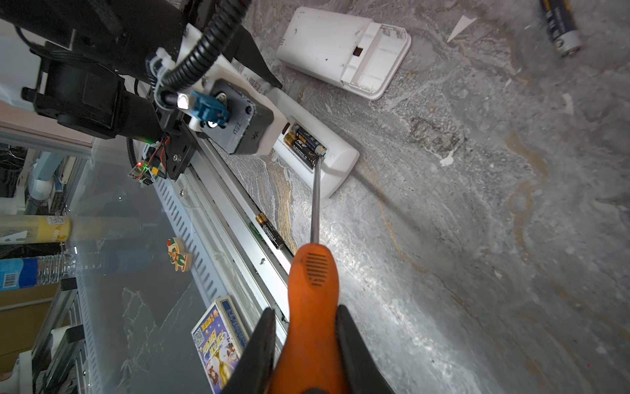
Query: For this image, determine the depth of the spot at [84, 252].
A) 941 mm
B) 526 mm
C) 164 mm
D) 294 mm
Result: B)
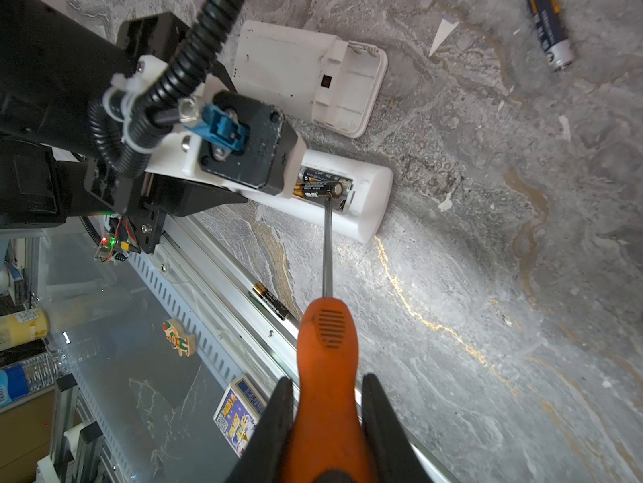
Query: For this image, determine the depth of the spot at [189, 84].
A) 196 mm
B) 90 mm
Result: B)
